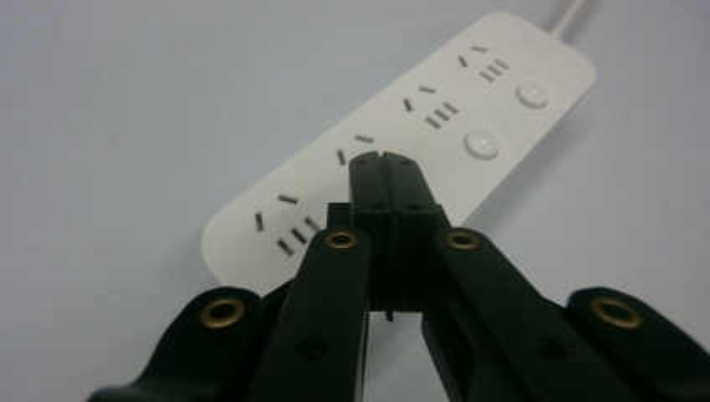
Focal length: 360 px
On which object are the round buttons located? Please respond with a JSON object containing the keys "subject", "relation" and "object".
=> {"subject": "round buttons", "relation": "on", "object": "power strip"}
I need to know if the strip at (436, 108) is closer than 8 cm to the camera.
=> no
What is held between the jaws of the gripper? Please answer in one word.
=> Nothing
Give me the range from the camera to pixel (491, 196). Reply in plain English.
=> Roughly 15.5 cm.
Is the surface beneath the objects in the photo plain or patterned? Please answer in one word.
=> Plain
